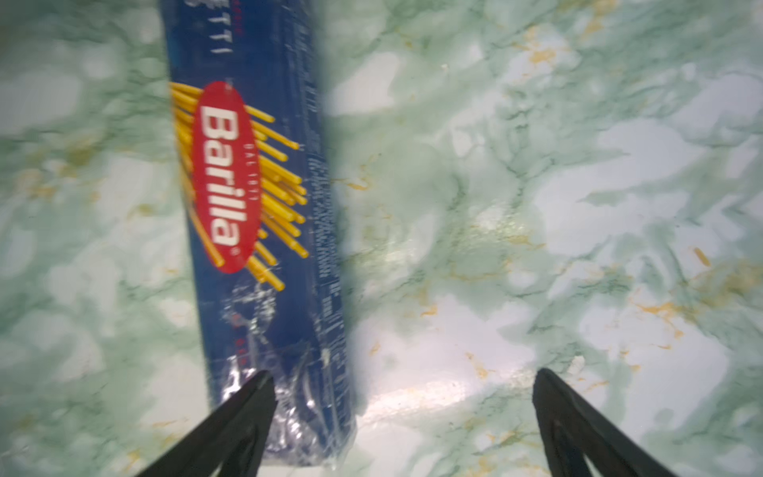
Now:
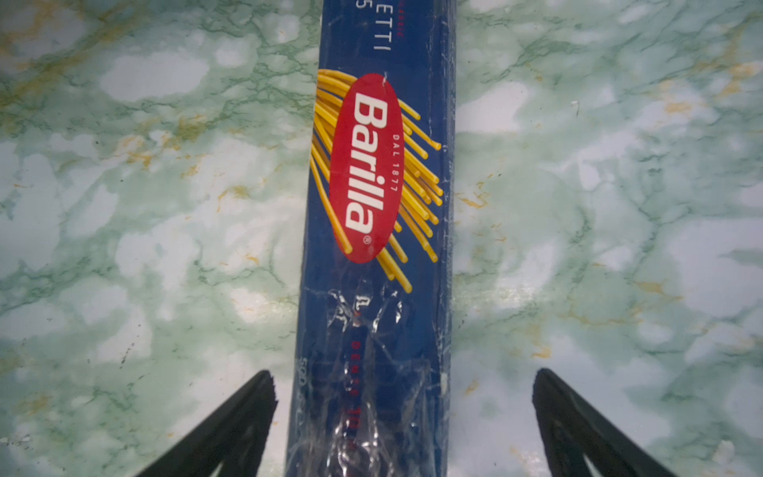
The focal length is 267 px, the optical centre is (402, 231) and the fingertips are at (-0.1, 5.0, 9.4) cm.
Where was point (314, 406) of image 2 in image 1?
[216, 395]
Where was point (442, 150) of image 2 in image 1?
[299, 149]
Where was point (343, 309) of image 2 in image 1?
[225, 315]
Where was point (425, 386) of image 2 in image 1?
[306, 363]
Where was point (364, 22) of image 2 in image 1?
[199, 24]
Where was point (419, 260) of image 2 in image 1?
[288, 259]
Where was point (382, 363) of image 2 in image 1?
[265, 352]
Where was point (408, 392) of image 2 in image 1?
[290, 371]
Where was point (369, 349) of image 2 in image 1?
[252, 343]
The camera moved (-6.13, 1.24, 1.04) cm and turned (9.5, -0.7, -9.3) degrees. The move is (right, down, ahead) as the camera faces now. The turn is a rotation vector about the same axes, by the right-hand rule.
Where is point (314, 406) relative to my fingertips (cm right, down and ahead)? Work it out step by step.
Match in image 1: (216, 395)
Lens distortion: small
With the camera's turn undone = (216, 395) rotated by (-9.5, 0.7, 9.3) degrees = (169, 424)
Shift in x = 169 - 314 = -145 px
Pixels from centre = 169 - 402 = -233 px
Depth = (focal length * move right - pixels from centre * move ahead) / shift = (267 * (-6.13) - (-233) * 1.04) / (-145) = (-1636.71 - (-242.32)) / (-145) = -1394.39 / (-145) = 9.6 cm
Right of the camera ≈ -3.2 cm
Down from the camera ≈ 6.0 cm
Offset = (right, down, depth) - fingertips = (-3.2, 6.0, 9.6) - (-0.1, 5.0, 9.4) = (-3.1, 1.0, 0.2) cm
Would closing now pinch that exact spot? maybe
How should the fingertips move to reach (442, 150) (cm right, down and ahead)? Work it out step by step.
Match in image 1: (299, 149)
Lens distortion: small
With the camera's turn undone = (299, 149) rotated by (-9.5, 0.7, 9.3) degrees = (317, 181)
Shift in x = 317 - 442 = -125 px
Pixels from centre = 317 - 402 = -85 px
Depth = (focal length * move right - pixels from centre * move ahead) / shift = (267 * (-6.13) - (-85) * 1.04) / (-125) = (-1636.71 - (-88.4)) / (-125) = -1548.31 / (-125) = 12.4 cm
Right of the camera ≈ 1.8 cm
Down from the camera ≈ -3.6 cm
Offset = (right, down, depth) - fingertips = (1.8, -3.6, 12.4) - (-0.1, 5.0, 9.4) = (1.9, -8.6, 3.0) cm
Would closing now pinch that exact spot? no
